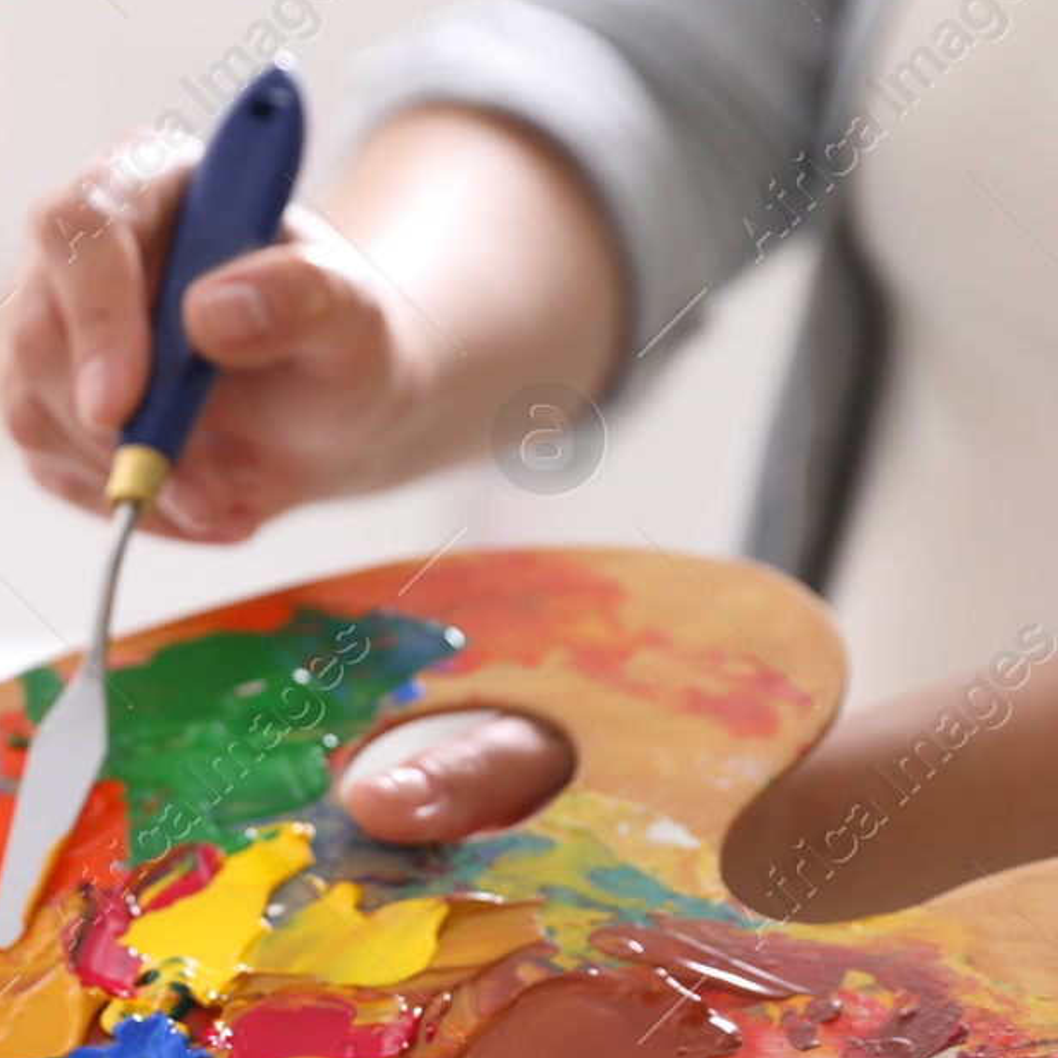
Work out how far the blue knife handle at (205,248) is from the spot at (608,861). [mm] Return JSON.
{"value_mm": 153}
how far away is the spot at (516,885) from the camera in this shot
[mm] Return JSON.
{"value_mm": 440}
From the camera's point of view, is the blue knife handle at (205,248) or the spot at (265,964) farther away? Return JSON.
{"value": "blue knife handle at (205,248)"}
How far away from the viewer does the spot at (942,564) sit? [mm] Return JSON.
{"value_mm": 659}
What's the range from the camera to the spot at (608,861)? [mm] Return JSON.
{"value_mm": 442}
